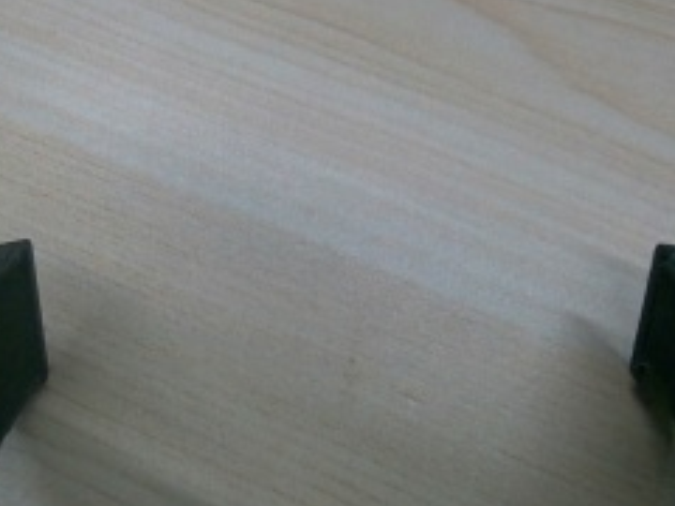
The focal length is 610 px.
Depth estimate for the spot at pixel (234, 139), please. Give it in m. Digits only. 0.116
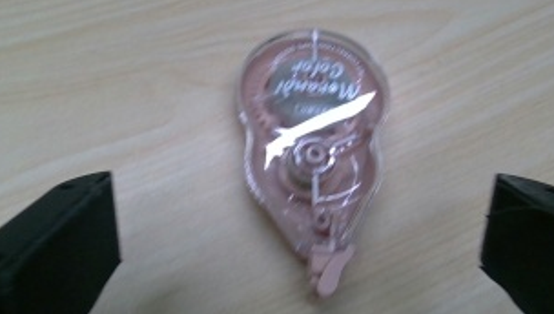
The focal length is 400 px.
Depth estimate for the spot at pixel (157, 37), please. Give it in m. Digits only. 0.160
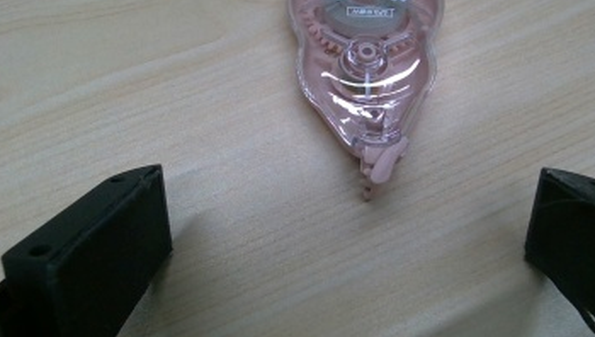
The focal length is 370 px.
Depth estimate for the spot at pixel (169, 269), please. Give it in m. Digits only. 0.098
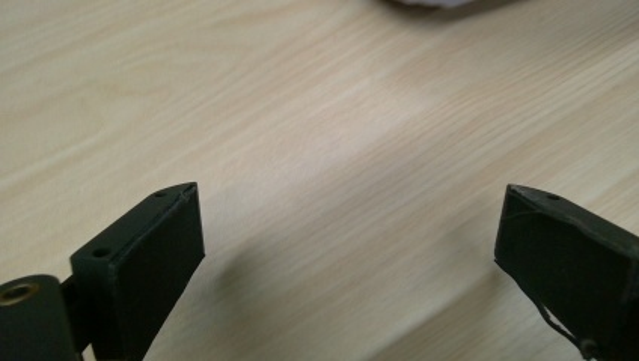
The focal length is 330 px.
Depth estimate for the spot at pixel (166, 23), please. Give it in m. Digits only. 0.158
